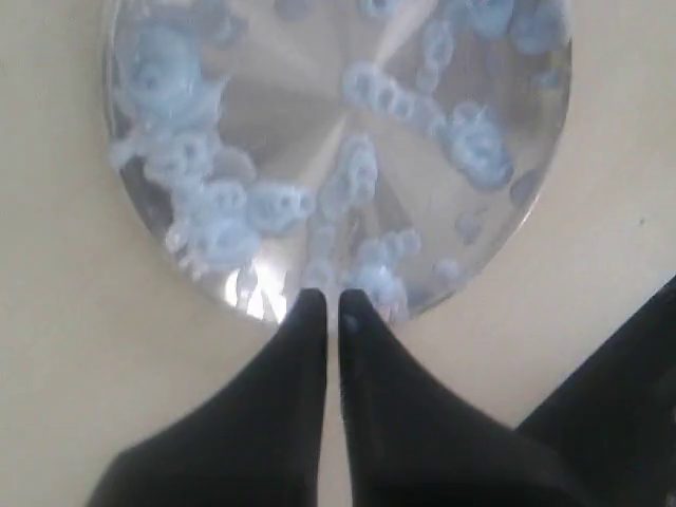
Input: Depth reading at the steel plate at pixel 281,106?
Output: About 22.0cm.
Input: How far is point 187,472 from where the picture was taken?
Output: About 5.6cm.
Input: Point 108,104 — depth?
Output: About 20.1cm.
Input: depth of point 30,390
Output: About 21.6cm.
